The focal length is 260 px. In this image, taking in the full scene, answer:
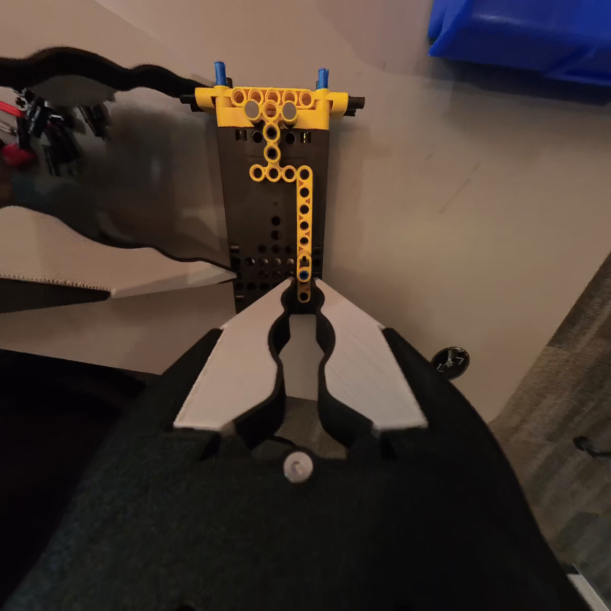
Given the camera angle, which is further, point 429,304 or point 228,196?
point 429,304

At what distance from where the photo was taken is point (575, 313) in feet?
3.468

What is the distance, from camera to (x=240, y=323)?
0.099m

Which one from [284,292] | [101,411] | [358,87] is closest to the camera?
[284,292]

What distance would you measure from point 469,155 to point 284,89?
4.86 inches

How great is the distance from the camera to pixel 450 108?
154 millimetres

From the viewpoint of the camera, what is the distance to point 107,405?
0.945ft

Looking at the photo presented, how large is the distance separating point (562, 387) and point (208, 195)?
170.6 centimetres

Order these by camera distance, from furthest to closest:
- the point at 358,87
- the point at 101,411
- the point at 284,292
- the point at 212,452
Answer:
1. the point at 101,411
2. the point at 358,87
3. the point at 284,292
4. the point at 212,452

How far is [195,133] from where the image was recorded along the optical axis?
0.152 m

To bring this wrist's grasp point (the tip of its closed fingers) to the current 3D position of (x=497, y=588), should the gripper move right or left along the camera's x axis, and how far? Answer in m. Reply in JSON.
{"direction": "right", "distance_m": 0.029}

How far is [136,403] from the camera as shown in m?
0.070

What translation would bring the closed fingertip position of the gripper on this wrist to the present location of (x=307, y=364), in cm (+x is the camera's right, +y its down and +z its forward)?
(0.2, 6.4, 6.5)

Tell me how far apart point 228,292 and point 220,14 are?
15.3cm

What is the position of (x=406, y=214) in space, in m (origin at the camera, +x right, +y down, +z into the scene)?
(0.069, -0.062, 0.176)

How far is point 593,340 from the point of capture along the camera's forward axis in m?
1.110

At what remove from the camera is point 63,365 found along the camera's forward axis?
29.1cm

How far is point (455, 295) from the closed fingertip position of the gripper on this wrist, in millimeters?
127

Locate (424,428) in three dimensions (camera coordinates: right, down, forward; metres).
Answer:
(0.030, 0.030, 0.064)

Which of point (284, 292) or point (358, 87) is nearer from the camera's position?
point (284, 292)

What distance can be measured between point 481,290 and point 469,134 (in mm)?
108

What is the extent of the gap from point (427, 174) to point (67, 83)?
190 mm

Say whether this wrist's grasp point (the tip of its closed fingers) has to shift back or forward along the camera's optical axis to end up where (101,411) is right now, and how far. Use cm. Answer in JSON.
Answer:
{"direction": "forward", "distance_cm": 13.3}

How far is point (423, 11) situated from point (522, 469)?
6.598 ft

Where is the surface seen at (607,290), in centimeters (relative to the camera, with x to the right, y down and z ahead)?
(120.9, -6.0, 102.4)

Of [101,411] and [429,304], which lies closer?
[429,304]

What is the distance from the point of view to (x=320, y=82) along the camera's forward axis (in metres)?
0.121
